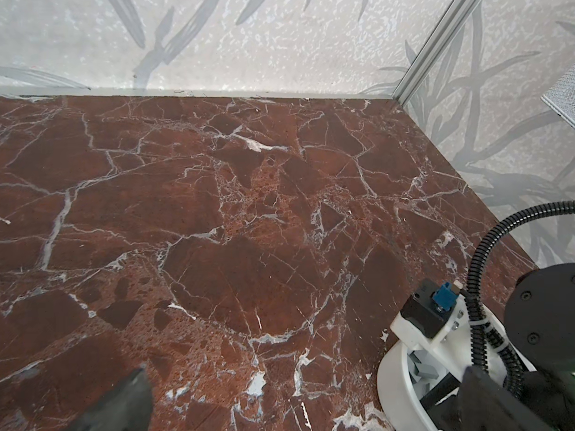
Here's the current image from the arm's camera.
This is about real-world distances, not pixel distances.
From pixel <303, 382> to pixel <228, 245> it is 15.0 centimeters.
A string stretched from pixel <406, 179> to pixel <271, 253> would measure 31.8 centimeters.
Pixel <164, 331> and pixel <500, 113> are 71.3 centimeters apart.
Pixel <271, 253> sits 36.4 centimeters from the camera.
The distance between the lens and pixel <267, 294> is 33.4 centimeters.
